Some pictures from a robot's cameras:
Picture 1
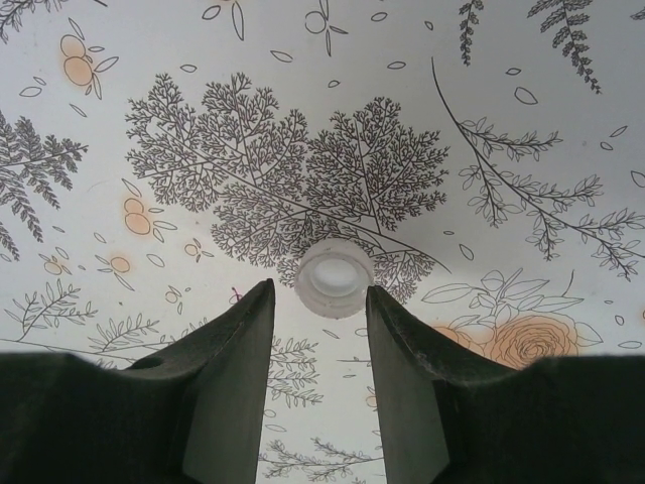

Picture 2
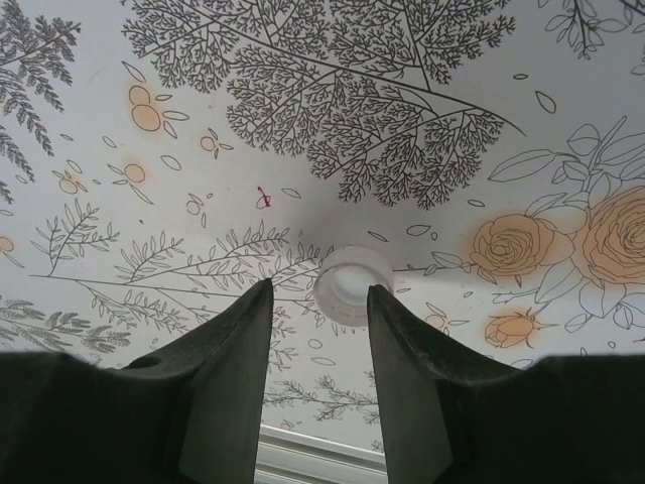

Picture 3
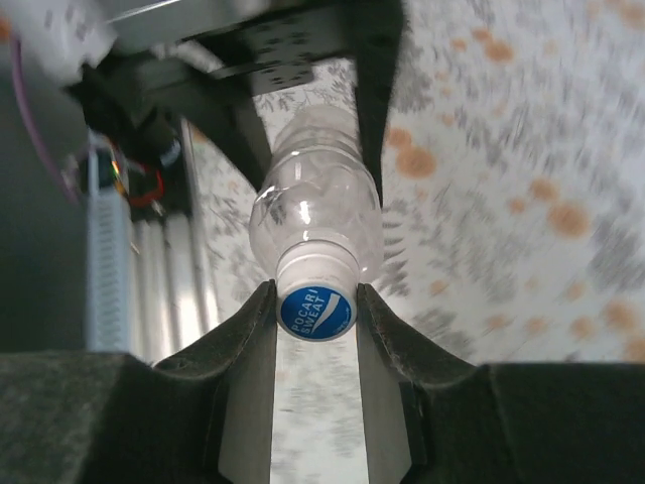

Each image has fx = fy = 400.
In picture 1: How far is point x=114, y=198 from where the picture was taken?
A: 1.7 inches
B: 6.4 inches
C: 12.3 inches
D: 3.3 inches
B

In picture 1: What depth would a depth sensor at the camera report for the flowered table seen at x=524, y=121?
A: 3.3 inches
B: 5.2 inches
B

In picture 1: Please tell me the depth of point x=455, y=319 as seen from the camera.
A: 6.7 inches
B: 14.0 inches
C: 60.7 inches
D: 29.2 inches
A

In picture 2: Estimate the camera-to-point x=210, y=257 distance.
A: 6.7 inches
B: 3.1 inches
A

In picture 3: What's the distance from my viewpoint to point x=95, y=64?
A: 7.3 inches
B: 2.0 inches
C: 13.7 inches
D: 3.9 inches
C

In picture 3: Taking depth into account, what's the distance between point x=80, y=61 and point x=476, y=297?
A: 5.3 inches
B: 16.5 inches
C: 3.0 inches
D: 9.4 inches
B

